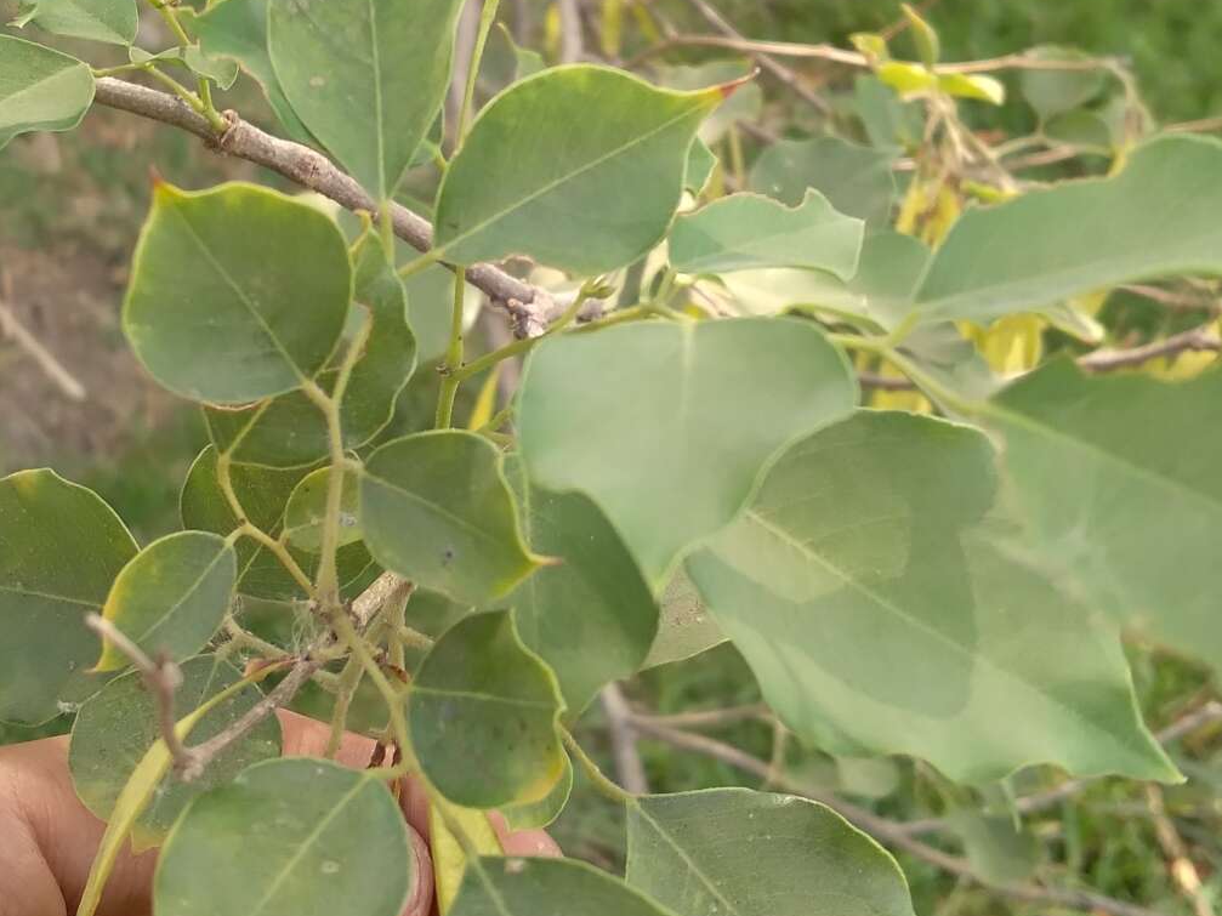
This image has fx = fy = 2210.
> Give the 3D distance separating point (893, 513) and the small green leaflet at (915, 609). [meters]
around 0.012 m
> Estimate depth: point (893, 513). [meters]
around 0.265 m
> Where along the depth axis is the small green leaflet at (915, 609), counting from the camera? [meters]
around 0.263 m
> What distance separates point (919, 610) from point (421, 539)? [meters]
around 0.063 m
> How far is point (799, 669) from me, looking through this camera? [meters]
around 0.263 m
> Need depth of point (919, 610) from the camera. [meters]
around 0.263 m
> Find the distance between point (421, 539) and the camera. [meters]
around 0.279 m
